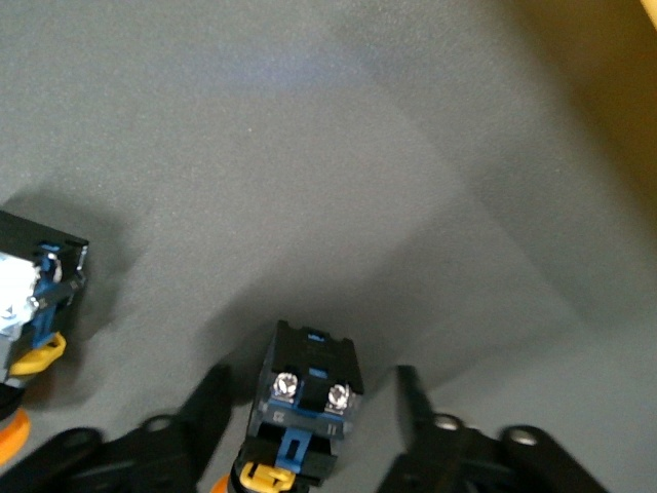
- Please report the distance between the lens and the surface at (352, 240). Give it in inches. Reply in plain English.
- It's about 5.5 inches away.
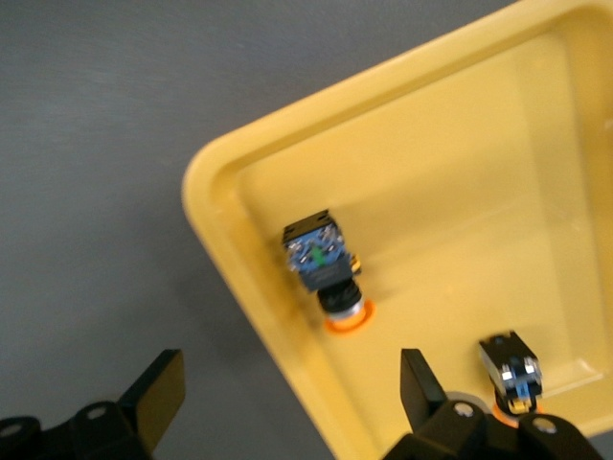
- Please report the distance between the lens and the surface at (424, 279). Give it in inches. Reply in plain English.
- It's about 10.6 inches away.
